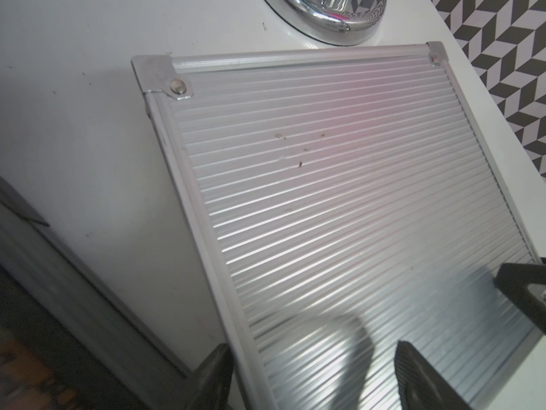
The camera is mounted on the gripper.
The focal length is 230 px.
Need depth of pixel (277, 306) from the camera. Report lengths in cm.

It's 9.4 cm away.

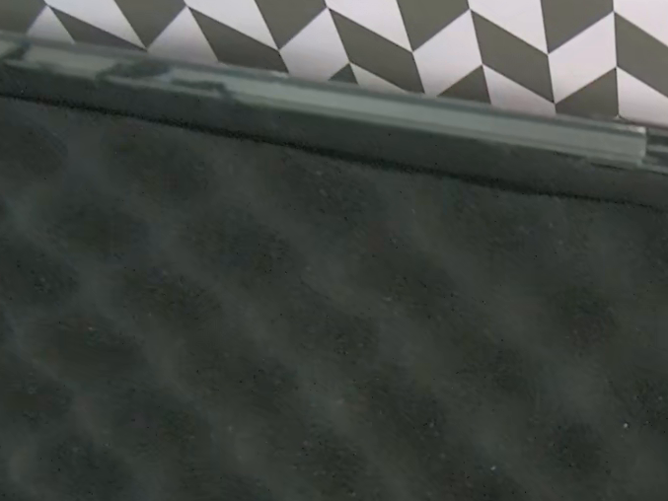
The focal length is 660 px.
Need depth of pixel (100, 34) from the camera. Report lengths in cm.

It's 32.3 cm away.

